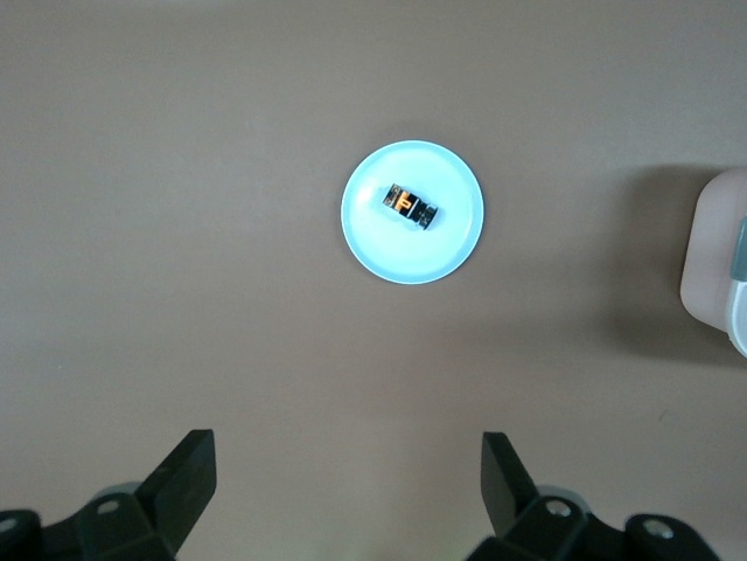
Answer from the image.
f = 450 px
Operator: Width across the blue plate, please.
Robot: The blue plate: about 0.185 m.
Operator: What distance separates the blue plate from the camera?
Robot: Estimated at 0.612 m.
